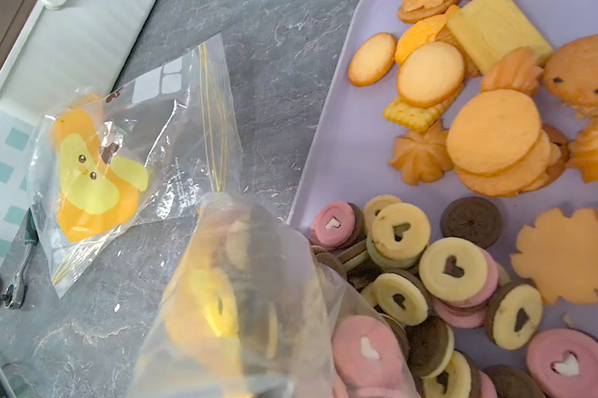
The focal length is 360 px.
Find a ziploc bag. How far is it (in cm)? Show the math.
Pixel: (134, 151)
Opposite edges: (95, 94), (170, 218)
Apparent span = sqrt((170 - 95)^2 + (218 - 94)^2) = 145 px
True span: about 14.9 cm
Distance from the camera = focal length * true span / apparent span = 360 * 14.9 / 145 = 37.0 cm
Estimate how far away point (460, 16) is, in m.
0.23
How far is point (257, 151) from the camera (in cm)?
34.3
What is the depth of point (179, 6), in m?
0.53
